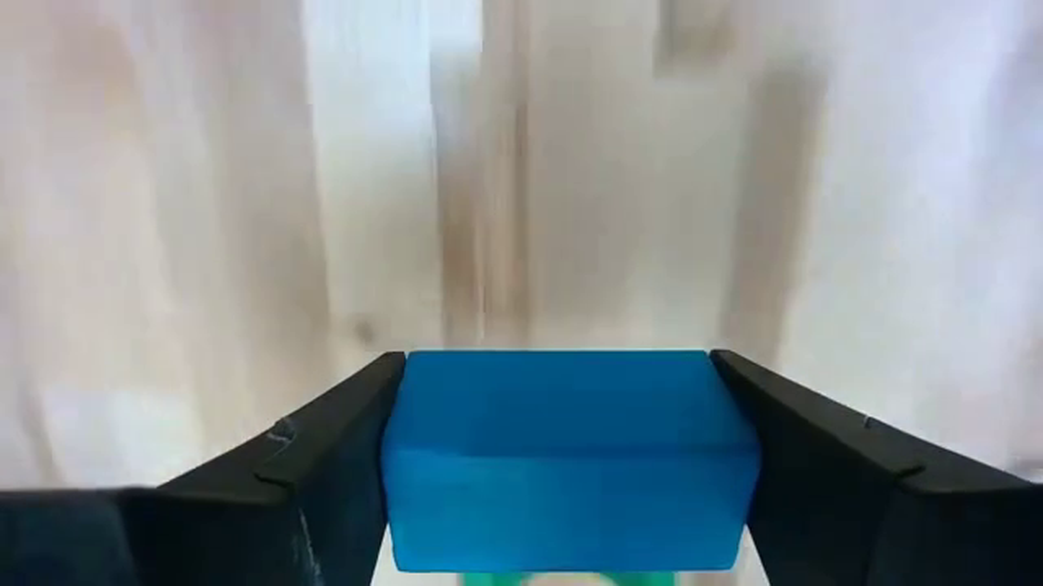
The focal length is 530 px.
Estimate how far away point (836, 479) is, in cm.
7.0
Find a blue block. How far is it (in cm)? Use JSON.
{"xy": [574, 456], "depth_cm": 8.0}
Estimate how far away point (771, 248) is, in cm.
14.6
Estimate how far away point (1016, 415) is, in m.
0.17
